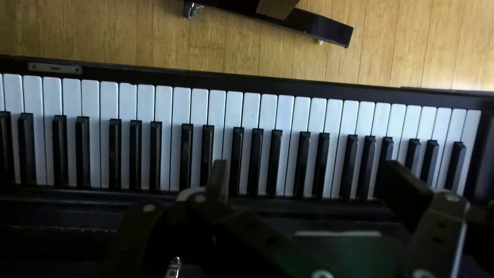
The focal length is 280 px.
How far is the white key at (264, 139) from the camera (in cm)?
40.6
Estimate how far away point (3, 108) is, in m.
0.365
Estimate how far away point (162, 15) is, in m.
1.045
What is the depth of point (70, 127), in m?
0.378
